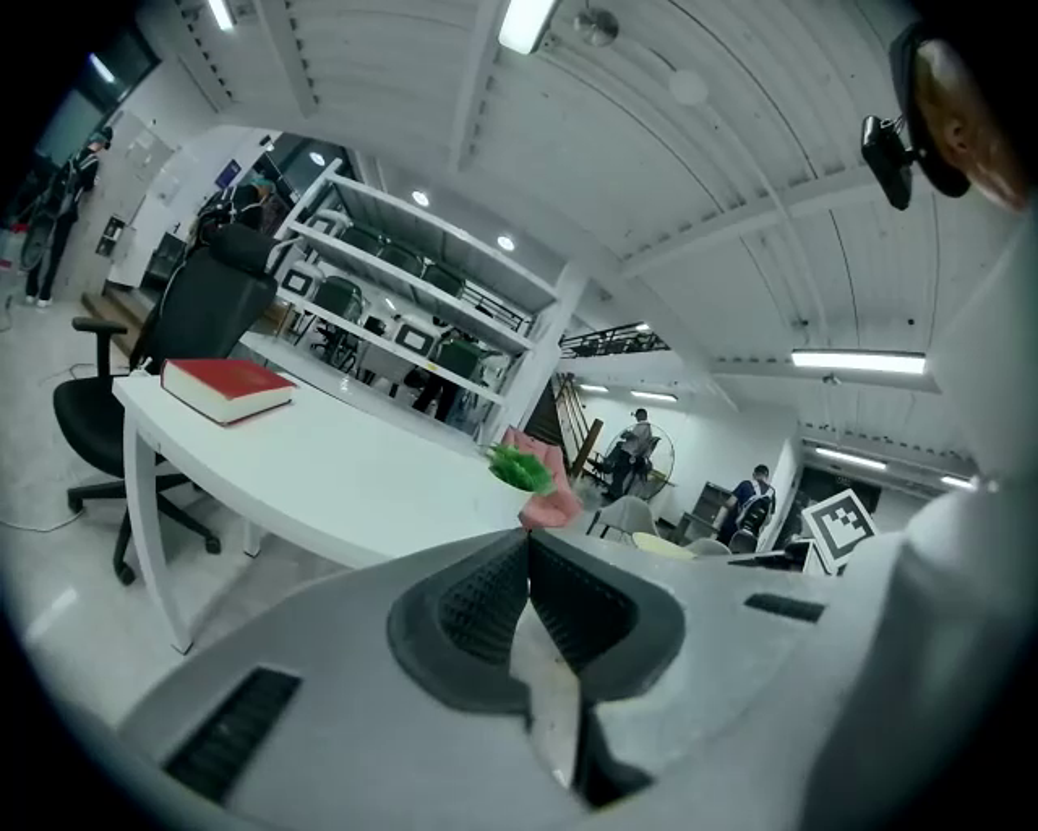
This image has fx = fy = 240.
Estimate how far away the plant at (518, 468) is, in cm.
48.0
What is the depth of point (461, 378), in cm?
146.4
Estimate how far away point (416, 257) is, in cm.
136.4
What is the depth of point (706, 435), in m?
3.603
